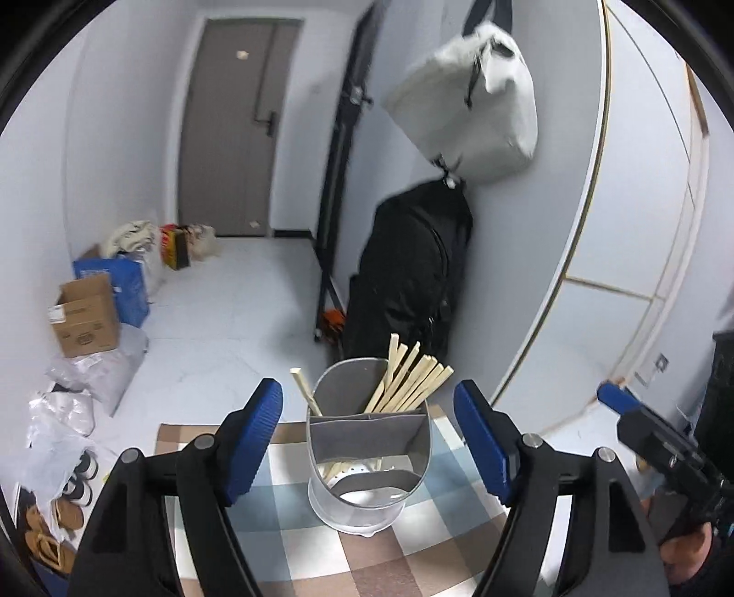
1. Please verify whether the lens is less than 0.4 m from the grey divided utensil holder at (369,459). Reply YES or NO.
YES.
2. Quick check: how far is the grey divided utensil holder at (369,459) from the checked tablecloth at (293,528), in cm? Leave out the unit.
12.4
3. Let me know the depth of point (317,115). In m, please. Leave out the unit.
1.816
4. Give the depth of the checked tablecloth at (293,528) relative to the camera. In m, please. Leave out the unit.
0.234
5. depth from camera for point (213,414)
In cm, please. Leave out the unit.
76.4
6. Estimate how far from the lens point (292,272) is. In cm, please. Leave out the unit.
175.5
